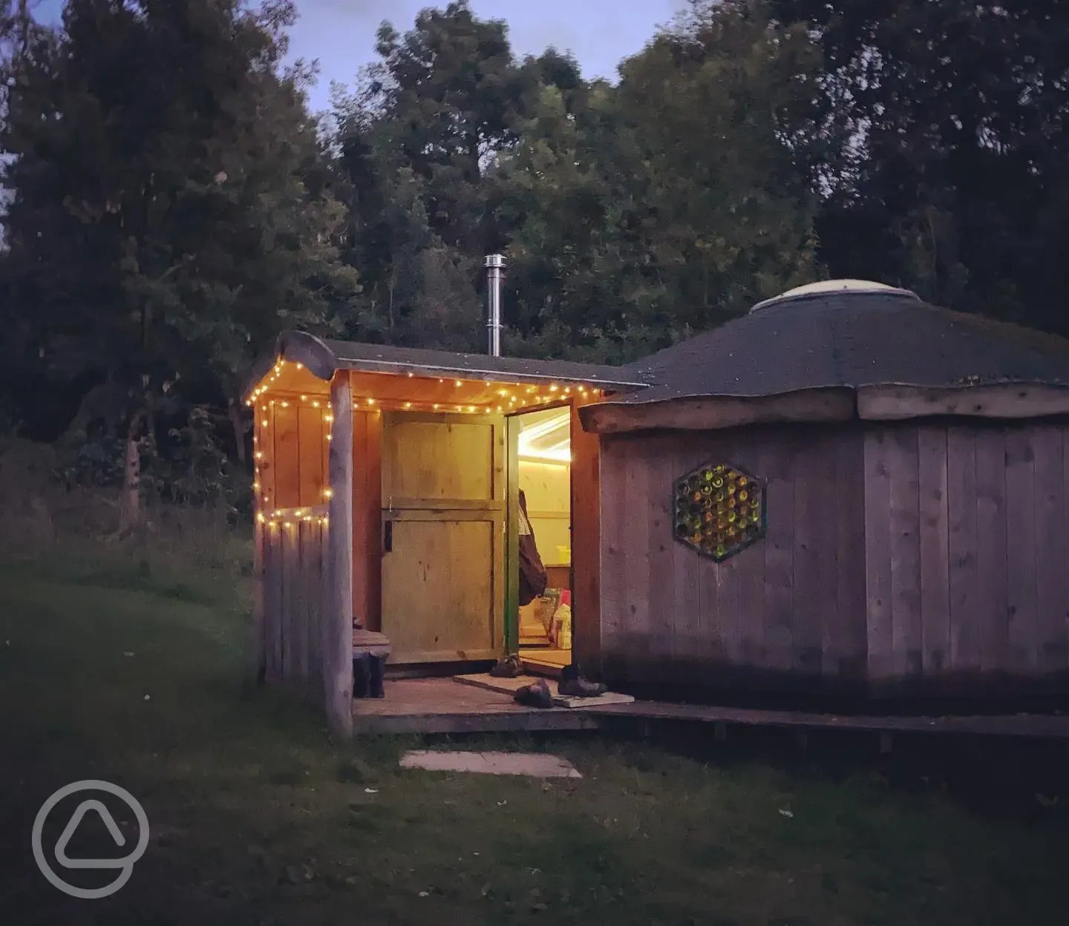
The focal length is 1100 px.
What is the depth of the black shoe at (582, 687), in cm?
660.5
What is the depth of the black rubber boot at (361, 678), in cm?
650.0
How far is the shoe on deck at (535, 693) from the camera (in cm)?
644.5
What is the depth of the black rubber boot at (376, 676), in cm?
653.9
